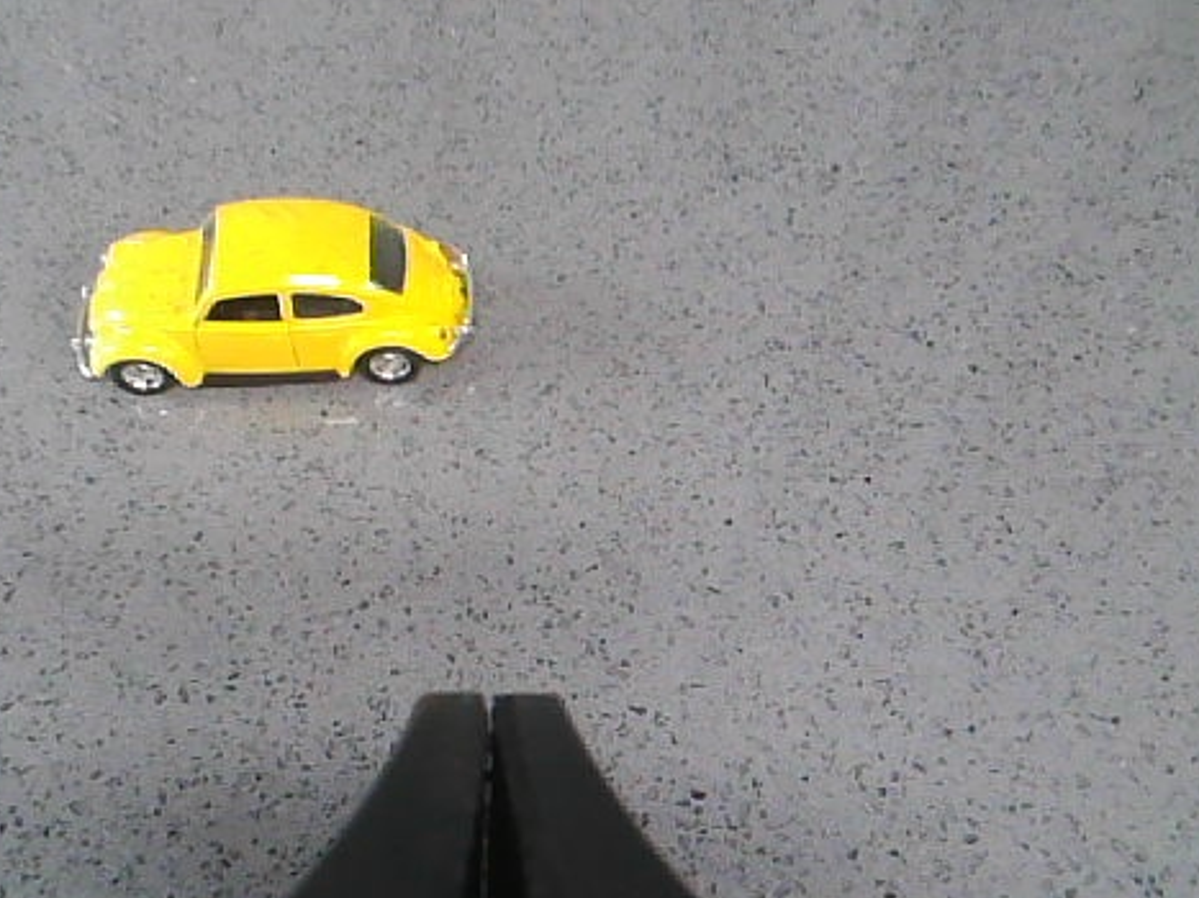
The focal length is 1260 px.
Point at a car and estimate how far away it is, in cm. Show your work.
Location: (281, 286)
Edges: (86, 301), (468, 285)
Apparent size = √((468 − 86)² + (301 − 285)²) = 382 px
Actual size ≈ 10.4 cm
Distance from the camera = focal length × actual size / apparent size = 1260 × 10.4 / 382 = 34.3 cm
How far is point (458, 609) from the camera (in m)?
0.314
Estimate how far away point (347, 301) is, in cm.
33.2
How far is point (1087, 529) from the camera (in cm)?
32.5
